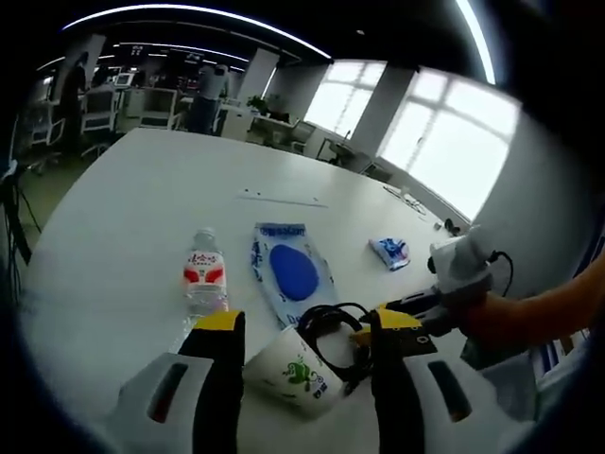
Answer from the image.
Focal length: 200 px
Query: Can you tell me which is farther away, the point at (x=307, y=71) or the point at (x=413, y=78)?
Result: point at (x=307, y=71)
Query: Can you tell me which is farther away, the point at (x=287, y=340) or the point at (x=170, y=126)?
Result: point at (x=170, y=126)
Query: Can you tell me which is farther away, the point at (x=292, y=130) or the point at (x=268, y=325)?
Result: point at (x=292, y=130)
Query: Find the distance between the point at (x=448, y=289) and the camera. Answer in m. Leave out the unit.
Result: 0.16
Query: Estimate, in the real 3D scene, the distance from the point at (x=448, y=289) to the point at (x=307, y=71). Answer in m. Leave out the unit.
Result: 5.97
